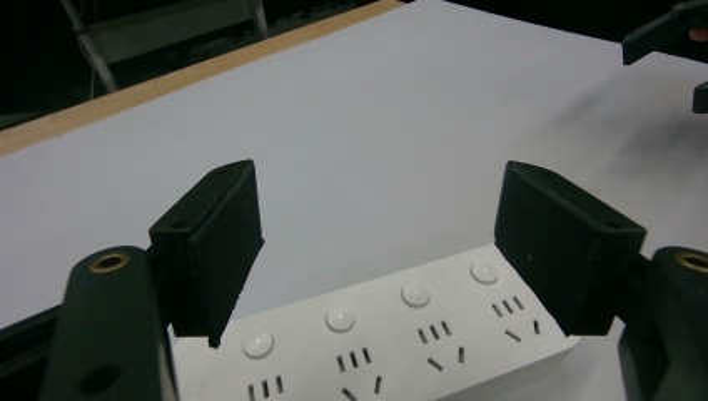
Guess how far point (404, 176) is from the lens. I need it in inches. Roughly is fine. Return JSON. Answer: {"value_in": 12}
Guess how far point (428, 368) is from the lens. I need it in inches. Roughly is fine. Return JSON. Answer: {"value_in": 7}
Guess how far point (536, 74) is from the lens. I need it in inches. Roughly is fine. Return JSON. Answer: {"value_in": 17}
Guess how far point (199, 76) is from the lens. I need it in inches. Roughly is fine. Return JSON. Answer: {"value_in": 19}
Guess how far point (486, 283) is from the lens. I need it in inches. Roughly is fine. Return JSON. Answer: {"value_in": 8}
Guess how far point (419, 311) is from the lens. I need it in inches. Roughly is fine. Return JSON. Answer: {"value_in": 7}
